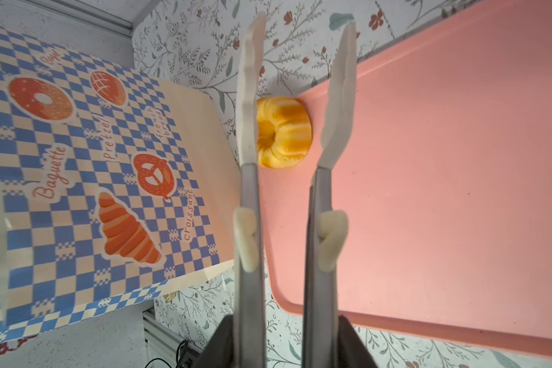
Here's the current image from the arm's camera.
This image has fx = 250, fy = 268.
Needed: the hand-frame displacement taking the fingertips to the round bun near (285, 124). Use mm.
2 right, 17 up, 228 forward
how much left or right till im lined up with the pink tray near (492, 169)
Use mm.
178 right
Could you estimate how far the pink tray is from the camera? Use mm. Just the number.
214
